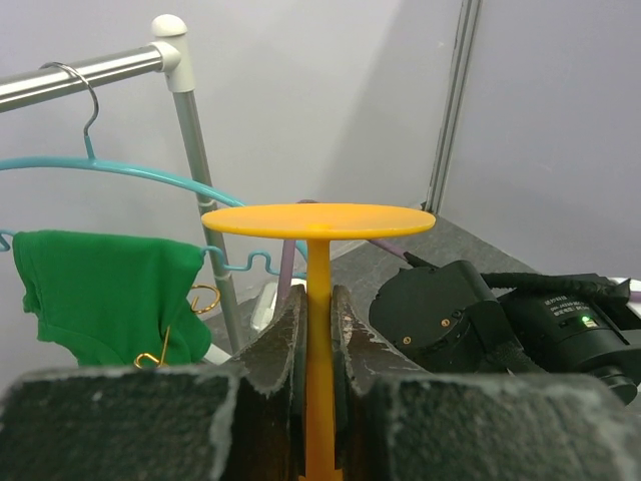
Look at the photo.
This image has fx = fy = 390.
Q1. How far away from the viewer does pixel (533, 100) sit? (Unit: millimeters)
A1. 835

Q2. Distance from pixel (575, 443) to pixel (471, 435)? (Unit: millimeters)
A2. 8

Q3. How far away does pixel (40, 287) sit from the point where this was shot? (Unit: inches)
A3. 14.8

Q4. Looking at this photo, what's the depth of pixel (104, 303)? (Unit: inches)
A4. 15.2

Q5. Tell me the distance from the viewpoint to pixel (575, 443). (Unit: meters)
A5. 0.030

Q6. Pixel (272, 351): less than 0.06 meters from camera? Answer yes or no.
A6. no

